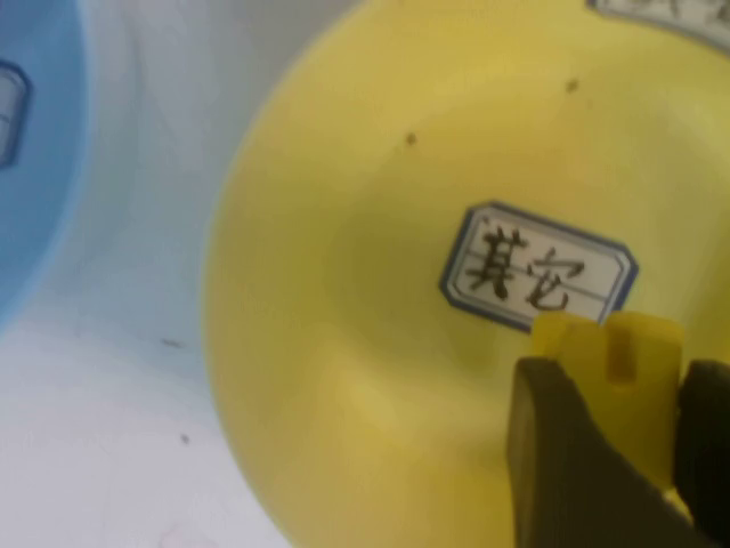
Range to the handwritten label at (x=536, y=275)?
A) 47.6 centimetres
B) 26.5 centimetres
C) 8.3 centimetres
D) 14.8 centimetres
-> D
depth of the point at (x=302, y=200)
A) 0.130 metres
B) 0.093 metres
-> A
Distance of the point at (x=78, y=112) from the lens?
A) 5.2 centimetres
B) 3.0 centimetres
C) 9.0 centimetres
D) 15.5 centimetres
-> D
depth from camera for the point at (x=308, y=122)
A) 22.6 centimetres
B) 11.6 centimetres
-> B
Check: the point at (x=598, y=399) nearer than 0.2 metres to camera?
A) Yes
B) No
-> A
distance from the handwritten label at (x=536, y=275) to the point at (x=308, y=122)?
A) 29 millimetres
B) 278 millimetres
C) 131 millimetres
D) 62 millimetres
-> D
